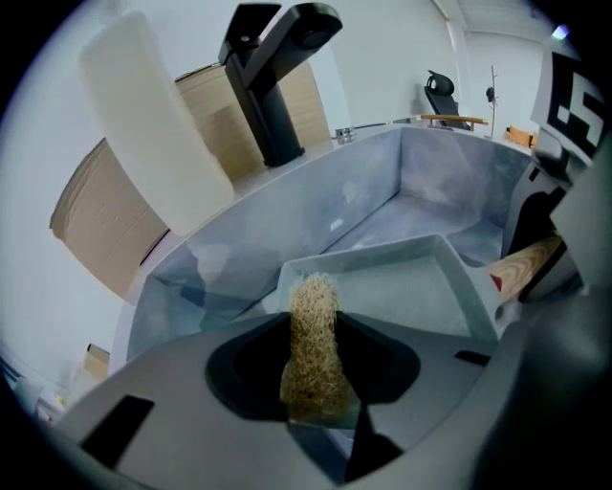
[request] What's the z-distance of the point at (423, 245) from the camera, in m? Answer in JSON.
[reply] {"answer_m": 0.147}
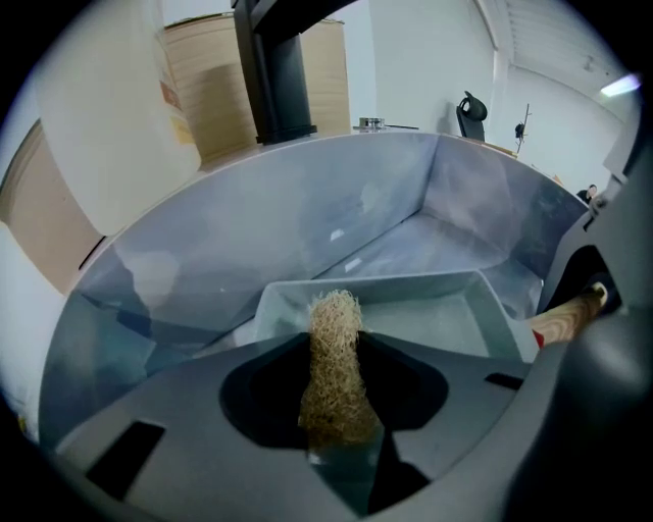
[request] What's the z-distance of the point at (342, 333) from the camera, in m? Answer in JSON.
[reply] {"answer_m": 0.091}
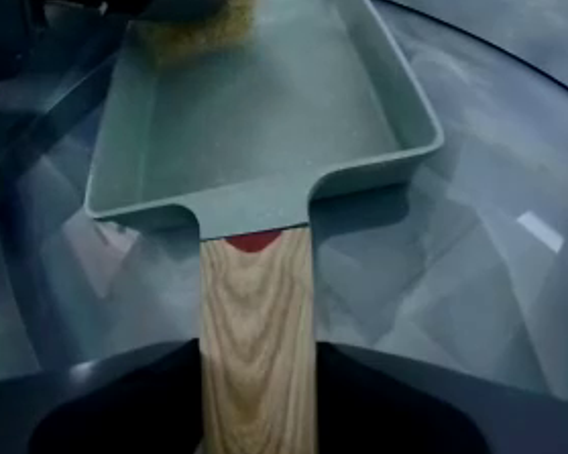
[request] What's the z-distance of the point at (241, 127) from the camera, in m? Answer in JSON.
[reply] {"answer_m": 0.174}
